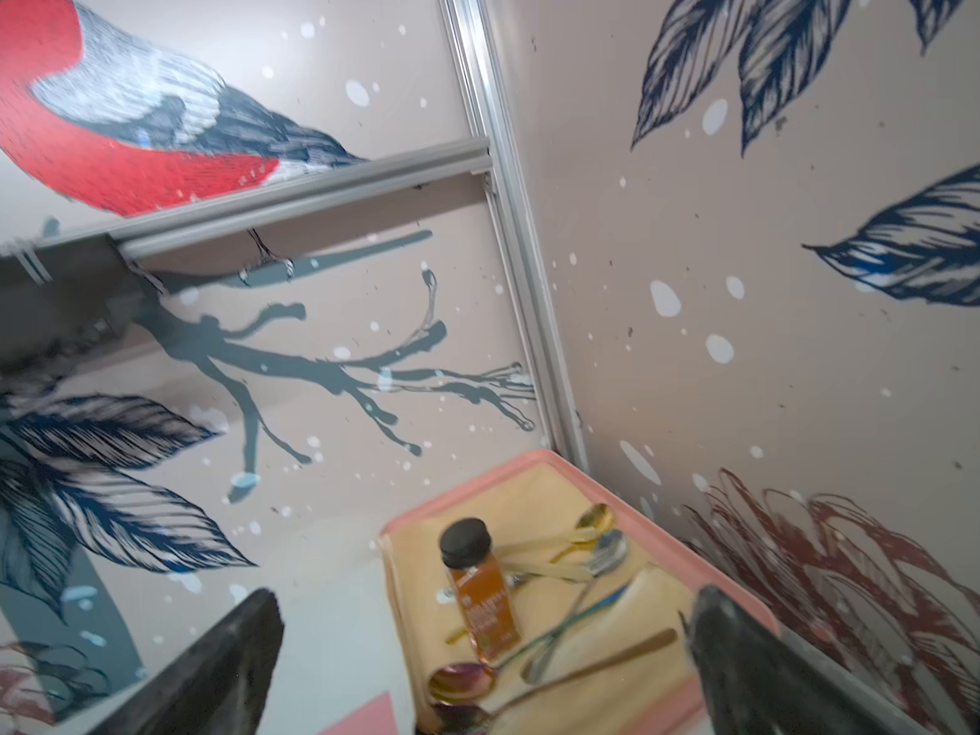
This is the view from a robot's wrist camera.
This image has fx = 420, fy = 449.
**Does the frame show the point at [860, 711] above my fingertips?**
no

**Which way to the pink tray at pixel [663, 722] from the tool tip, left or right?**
right

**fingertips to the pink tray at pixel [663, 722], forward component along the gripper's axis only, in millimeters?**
89

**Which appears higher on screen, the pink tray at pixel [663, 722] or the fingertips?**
the fingertips

